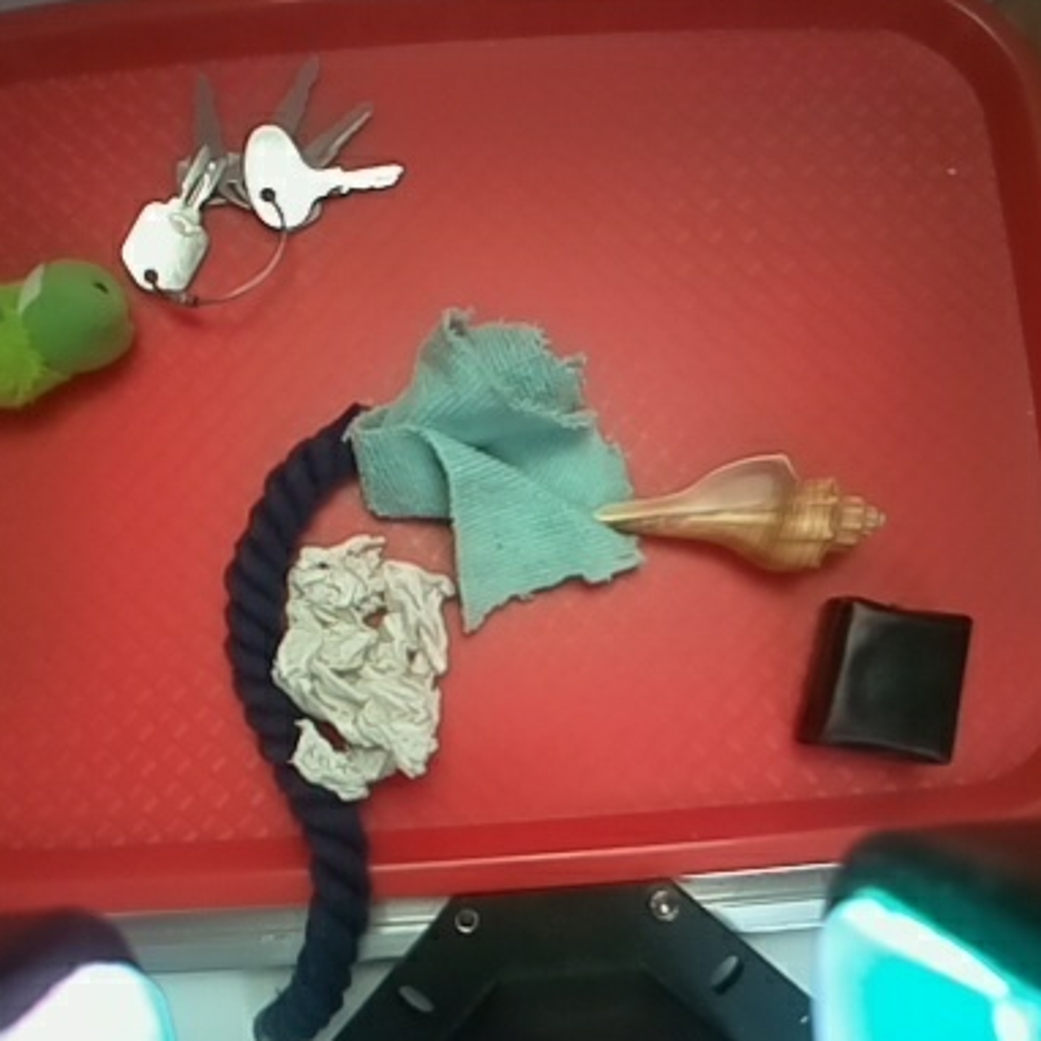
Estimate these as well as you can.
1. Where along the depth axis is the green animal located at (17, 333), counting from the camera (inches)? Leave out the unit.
10.0
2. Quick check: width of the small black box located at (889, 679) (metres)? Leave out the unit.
0.045
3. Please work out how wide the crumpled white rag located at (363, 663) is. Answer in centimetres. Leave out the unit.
4.8
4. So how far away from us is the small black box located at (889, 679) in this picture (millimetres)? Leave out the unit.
265
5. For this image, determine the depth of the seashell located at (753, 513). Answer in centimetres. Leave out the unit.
26.8
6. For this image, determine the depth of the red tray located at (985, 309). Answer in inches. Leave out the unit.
11.6
